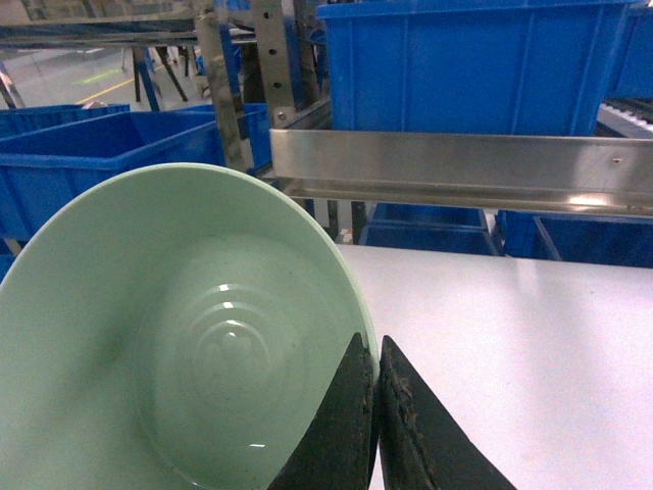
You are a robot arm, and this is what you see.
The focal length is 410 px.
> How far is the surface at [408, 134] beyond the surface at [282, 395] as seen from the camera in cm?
38.0
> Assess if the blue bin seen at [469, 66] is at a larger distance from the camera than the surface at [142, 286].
Yes.
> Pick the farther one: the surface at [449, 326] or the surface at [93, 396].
surface at [449, 326]
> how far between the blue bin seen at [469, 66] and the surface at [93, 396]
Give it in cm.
49.4
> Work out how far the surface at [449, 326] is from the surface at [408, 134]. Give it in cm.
24.7
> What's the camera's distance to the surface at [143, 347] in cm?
15.3
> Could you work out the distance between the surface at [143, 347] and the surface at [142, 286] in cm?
2.4
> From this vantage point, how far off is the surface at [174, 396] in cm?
14.9
